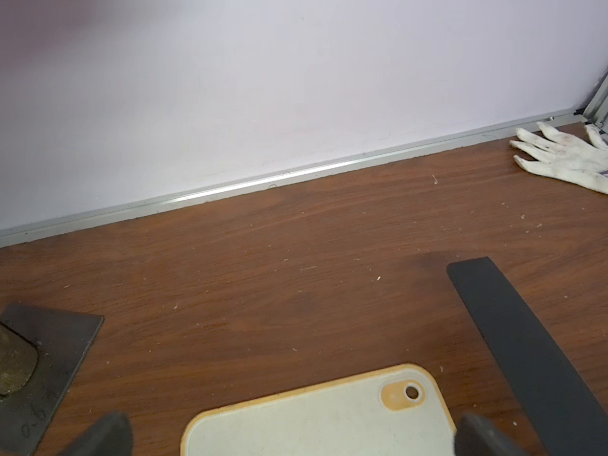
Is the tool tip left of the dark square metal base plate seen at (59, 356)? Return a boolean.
false
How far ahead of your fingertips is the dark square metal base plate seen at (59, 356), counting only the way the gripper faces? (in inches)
8.3
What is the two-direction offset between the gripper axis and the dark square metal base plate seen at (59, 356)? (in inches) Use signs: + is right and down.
[-10.4, 8.1]
